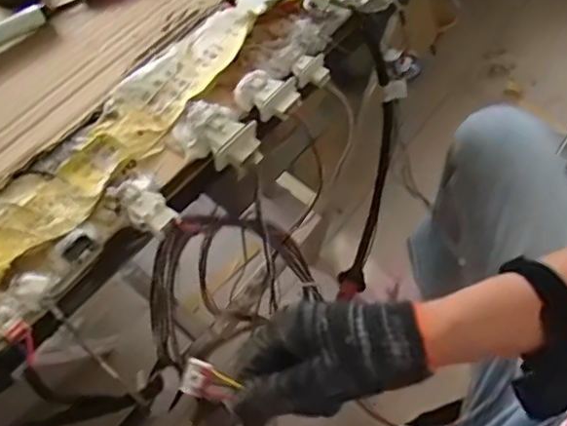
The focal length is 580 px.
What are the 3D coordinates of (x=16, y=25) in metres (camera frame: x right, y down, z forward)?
(-0.223, -0.156, 0.481)

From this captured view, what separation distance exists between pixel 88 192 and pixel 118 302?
1.258 feet

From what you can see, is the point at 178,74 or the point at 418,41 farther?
the point at 418,41

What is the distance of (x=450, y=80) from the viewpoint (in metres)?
1.461

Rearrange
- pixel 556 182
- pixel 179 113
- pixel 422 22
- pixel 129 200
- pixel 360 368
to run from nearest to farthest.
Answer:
pixel 360 368, pixel 129 200, pixel 179 113, pixel 556 182, pixel 422 22

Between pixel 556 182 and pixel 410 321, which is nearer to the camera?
pixel 410 321

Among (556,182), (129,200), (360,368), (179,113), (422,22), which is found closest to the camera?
(360,368)

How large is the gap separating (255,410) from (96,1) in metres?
0.383

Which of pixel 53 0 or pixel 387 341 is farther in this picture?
pixel 53 0

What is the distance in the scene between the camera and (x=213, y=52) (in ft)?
1.592

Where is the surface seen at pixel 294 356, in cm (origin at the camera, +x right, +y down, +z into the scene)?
(0.7, 9.0, 37.2)

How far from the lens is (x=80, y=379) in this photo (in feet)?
2.444

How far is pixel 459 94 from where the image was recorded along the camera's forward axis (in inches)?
58.04

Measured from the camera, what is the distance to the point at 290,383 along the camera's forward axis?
0.364 m

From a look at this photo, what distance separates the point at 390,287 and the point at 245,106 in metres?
0.560

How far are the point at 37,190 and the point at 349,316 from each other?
23.7cm

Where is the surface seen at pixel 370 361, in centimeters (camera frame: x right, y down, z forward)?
(5.2, 8.8, 35.1)

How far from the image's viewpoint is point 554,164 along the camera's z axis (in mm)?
705

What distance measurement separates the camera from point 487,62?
147.5 centimetres

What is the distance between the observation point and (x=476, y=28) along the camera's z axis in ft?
5.462

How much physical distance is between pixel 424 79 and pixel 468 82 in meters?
0.121

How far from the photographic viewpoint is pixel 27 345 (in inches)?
14.63

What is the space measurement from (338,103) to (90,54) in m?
0.354
